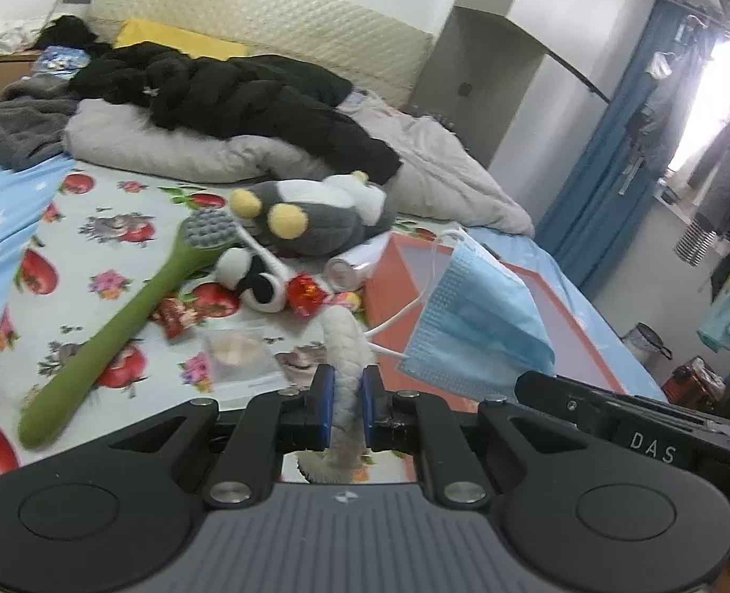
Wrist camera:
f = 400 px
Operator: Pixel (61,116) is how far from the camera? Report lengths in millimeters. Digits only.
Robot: 640
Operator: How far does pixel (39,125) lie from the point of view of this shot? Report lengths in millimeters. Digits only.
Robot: 588
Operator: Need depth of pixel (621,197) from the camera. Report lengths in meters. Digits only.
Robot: 2.039
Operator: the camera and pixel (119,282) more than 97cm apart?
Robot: No
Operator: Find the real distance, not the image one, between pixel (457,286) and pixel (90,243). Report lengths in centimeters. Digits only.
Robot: 51.9
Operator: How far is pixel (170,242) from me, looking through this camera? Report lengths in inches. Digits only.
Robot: 21.4
